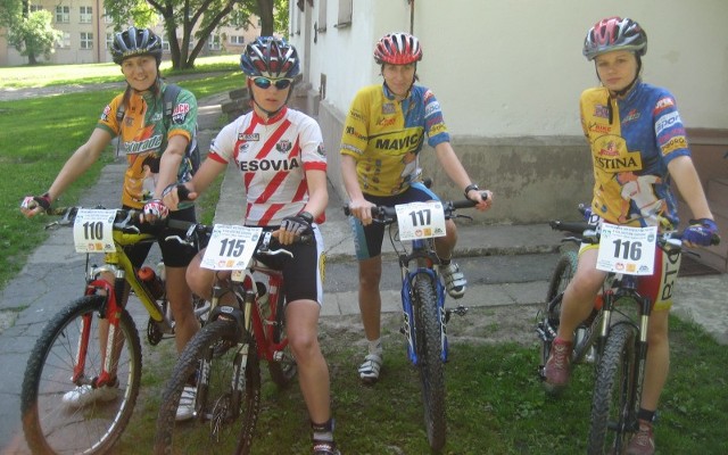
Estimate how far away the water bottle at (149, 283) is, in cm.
402.3
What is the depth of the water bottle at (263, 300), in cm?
373.2
